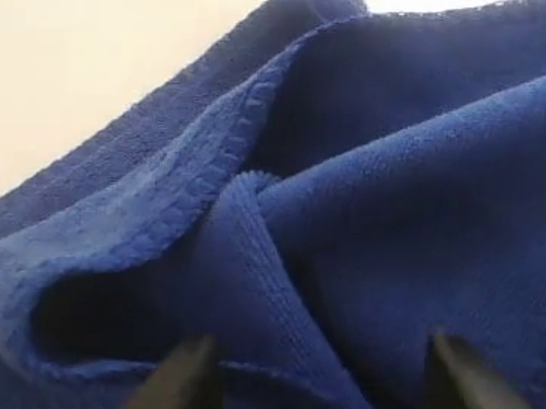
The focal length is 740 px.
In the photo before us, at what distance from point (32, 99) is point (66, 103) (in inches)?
0.41

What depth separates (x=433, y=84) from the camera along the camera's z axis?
16.9cm

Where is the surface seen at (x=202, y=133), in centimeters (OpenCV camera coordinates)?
(-1.6, -1.6, 16.5)

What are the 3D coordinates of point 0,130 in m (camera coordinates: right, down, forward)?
(-0.078, -0.021, 0.218)

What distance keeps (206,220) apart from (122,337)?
3.1 cm

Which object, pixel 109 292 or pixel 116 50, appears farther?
pixel 116 50

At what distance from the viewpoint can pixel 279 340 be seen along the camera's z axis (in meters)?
0.142

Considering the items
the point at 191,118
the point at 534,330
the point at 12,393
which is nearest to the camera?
the point at 534,330

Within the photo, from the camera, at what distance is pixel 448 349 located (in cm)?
10.7

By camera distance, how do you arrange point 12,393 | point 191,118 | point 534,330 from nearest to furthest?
point 534,330 → point 12,393 → point 191,118

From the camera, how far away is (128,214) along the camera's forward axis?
0.524 ft

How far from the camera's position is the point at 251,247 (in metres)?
0.147

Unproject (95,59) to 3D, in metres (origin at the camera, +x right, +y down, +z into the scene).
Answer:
(-0.054, -0.044, 0.229)

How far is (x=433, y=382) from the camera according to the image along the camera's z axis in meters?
0.107

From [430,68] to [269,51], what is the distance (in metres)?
0.061

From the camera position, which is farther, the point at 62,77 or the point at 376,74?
the point at 62,77

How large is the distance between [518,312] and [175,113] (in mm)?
114

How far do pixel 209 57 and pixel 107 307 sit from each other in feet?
0.301

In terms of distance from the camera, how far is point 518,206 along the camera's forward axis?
0.143 meters

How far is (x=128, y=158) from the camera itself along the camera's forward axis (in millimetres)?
203

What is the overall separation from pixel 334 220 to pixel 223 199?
2.3cm

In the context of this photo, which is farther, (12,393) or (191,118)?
(191,118)

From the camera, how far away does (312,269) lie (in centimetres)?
15.8
